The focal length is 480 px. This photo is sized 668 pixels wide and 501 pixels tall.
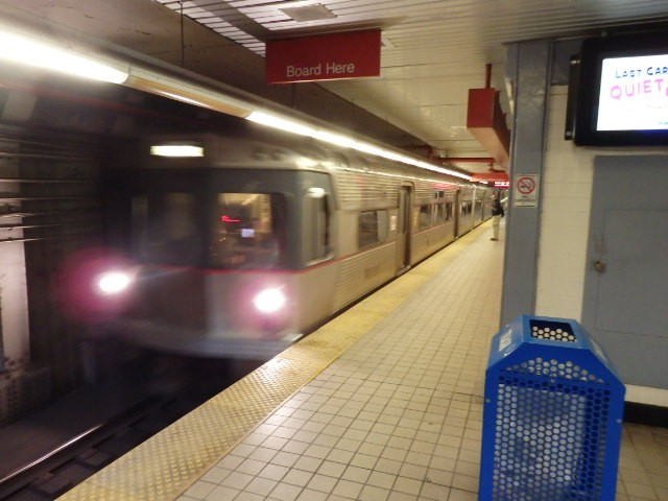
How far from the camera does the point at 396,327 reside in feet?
19.8

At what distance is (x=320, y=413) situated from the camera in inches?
147

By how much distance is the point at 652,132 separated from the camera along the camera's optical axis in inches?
129

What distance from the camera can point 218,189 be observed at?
4.90 m

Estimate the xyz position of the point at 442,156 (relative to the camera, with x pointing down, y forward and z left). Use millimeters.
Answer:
(-3100, 15898, -3546)

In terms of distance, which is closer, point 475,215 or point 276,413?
point 276,413

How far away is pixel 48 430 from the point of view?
5.36 meters

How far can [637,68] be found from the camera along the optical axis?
3.29 m

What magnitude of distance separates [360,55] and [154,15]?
5.78ft

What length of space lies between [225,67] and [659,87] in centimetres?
442

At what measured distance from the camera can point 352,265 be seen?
6.82 m

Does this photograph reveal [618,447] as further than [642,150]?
No

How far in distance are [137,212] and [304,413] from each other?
3.14 m

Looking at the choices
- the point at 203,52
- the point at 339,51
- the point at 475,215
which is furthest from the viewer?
the point at 475,215

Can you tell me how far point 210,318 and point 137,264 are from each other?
1.12 m

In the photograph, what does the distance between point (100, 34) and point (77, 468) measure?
4.12 meters

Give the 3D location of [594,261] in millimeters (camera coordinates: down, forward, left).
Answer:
(84, 3701, -1990)

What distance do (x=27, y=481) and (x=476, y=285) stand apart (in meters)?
7.00

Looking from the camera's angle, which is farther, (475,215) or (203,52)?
(475,215)

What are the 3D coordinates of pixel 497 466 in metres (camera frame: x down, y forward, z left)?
(1.03, 2.32, -0.78)

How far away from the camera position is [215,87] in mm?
3607

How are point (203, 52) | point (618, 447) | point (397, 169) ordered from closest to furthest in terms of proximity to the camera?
point (618, 447)
point (203, 52)
point (397, 169)

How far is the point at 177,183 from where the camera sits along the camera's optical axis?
5074 millimetres
